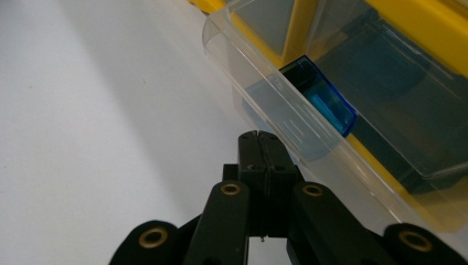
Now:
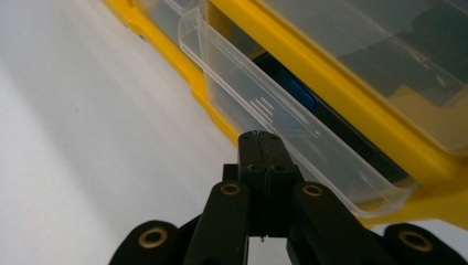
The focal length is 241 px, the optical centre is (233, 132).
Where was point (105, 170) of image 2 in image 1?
[172, 141]
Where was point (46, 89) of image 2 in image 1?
[119, 63]
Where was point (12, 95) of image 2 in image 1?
[90, 67]
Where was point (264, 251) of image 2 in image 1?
hidden
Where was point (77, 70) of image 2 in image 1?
[146, 45]
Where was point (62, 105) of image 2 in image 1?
[132, 78]
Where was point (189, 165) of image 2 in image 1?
hidden
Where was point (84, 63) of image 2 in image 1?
[152, 39]
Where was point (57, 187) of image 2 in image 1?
[129, 153]
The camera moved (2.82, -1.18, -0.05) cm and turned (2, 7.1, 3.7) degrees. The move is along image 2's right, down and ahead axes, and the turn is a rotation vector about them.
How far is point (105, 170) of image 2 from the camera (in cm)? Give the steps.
Match in image 1: (172, 141)
Lens distortion: small
With the camera's turn undone = (172, 141) rotated by (-2, -7.1, -3.7) degrees = (140, 155)
Parallax in x = 140 - 105 = 35 px
Pixels from centre = 140 - 233 = -93 px
Depth = (focal length * move right - pixels from centre * move ahead) / parallax = (241 * 2.82 - (-93) * (-0.05)) / 35 = (679.62 - 4.65) / 35 = 674.97 / 35 = 19.3 cm
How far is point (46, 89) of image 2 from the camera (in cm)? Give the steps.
Match in image 1: (119, 63)
Lens distortion: small
With the camera's turn undone = (119, 63) rotated by (-2, -7.1, -3.7) degrees = (77, 76)
Parallax in x = 77 - 46 = 31 px
Pixels from centre = 77 - 233 = -156 px
Depth = (focal length * move right - pixels from centre * move ahead) / parallax = (241 * 2.82 - (-156) * (-0.05)) / 31 = (679.62 - 7.8) / 31 = 671.82 / 31 = 21.7 cm
